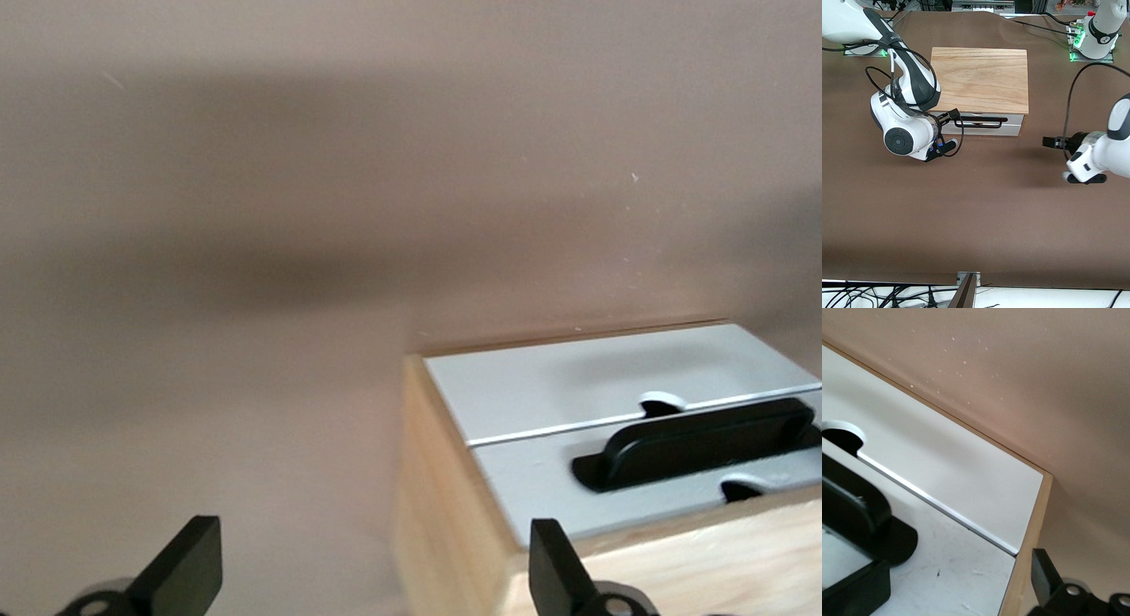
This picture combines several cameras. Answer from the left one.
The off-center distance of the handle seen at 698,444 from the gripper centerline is 19.8 cm right.
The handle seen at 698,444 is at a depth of 34.0 cm.
